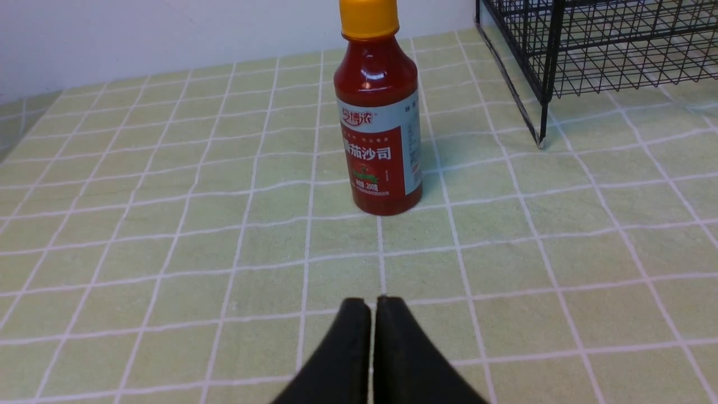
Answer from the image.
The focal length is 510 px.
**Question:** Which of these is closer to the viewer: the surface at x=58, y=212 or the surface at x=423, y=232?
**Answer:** The surface at x=423, y=232

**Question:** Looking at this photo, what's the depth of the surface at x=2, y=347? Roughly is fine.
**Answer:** 30 centimeters

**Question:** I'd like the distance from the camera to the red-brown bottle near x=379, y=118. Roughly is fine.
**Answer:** 30 centimeters

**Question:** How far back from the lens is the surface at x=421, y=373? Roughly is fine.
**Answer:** 8 centimeters

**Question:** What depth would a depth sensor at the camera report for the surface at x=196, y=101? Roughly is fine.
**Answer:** 51 centimeters

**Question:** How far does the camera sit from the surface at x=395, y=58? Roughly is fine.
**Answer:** 29 centimeters

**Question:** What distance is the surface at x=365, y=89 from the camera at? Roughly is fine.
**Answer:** 29 centimeters

